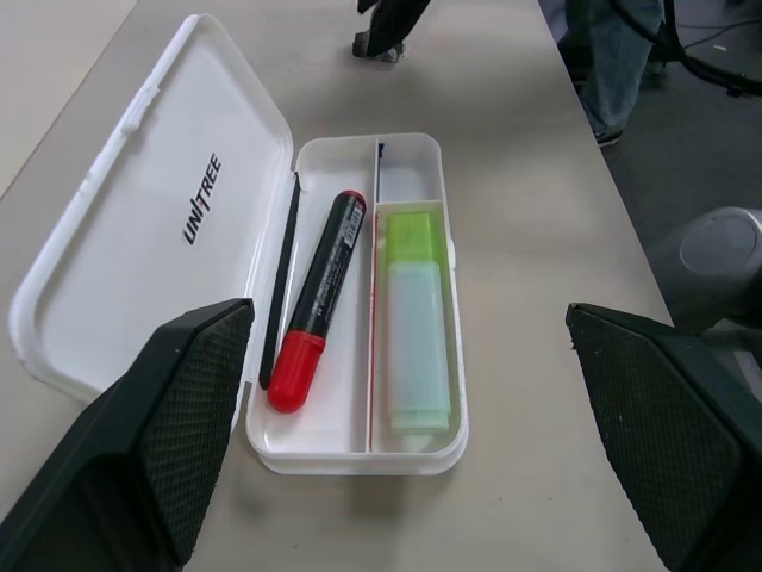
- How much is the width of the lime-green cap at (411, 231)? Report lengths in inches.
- Something like 1.0 inches.
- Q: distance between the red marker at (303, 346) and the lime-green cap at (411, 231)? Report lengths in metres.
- The distance is about 0.079 metres.
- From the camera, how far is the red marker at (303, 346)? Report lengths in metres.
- Maybe 0.200 metres.
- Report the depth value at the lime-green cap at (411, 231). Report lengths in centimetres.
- Around 23.3 centimetres.
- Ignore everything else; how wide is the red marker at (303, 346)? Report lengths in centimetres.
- Around 1.6 centimetres across.
